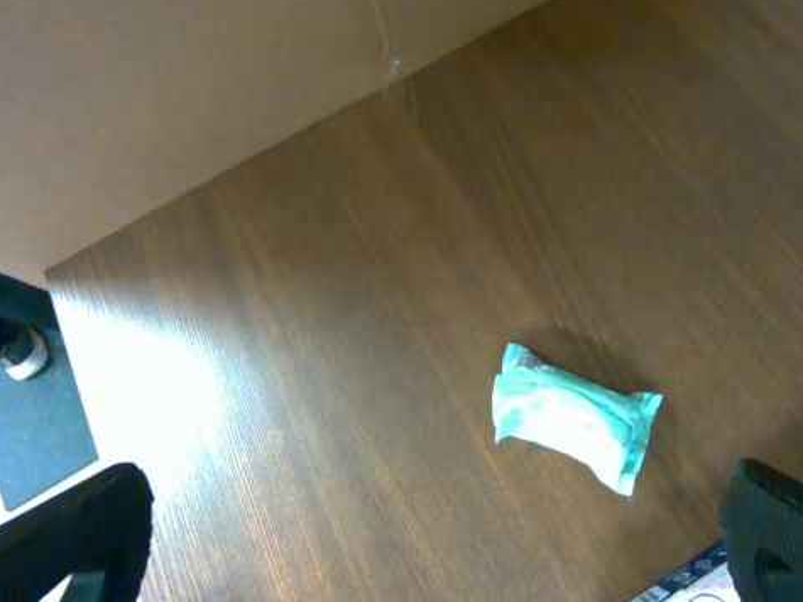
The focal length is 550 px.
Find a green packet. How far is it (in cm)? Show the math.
Position in the image: (555, 410)
Edge pixels: (492, 392), (645, 446)
Apparent span = √((645 - 492)² + (446 - 392)²) = 162 px
Physical span ≈ 11.4 cm
Depth = focal length · physical span / apparent span = 550 · 11.4 / 162 = 38.7 cm
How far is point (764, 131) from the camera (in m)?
0.491
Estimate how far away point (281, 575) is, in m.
0.408
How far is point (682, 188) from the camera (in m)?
0.480
